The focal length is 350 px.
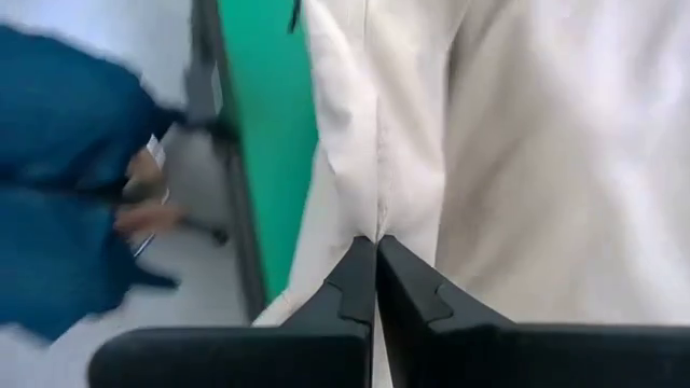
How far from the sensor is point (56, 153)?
483 millimetres

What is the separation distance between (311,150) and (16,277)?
42.6 centimetres

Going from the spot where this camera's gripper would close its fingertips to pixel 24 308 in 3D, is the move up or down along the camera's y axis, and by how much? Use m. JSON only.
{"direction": "down", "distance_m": 0.125}

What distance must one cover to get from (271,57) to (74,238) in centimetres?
38.6

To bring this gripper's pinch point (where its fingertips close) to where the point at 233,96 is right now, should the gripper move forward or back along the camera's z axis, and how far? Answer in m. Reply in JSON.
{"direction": "forward", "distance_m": 0.208}

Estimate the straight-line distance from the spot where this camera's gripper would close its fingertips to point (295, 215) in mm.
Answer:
213

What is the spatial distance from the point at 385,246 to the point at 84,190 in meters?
0.561

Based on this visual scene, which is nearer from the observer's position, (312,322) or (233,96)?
(312,322)

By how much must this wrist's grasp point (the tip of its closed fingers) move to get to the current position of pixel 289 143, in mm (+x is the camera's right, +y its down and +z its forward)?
(-62, -66, 212)

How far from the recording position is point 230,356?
35 millimetres

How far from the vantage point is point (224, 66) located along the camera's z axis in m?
0.316

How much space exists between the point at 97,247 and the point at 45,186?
10.6 cm

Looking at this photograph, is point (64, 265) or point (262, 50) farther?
point (64, 265)

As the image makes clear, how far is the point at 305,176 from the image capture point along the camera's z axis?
0.320 metres

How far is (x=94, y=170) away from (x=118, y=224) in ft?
0.290

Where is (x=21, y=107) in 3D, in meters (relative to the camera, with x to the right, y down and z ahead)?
(-0.428, -0.116, 0.458)

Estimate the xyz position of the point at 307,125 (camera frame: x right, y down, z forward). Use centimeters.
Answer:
(-3.5, -6.4, 32.4)

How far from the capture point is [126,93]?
49.4cm

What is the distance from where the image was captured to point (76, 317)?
46.3cm

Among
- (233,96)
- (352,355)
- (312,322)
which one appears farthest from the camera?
(233,96)

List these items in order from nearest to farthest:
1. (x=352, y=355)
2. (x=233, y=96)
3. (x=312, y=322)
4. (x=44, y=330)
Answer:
(x=352, y=355)
(x=312, y=322)
(x=233, y=96)
(x=44, y=330)

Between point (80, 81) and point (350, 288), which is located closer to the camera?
point (350, 288)

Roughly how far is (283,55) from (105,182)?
1.201 feet

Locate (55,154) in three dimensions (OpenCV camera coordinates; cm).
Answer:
(-40.4, -5.7, 48.3)

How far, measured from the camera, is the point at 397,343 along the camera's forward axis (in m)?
0.087

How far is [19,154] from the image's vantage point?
18.47 inches

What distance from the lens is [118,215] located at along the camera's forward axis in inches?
20.99
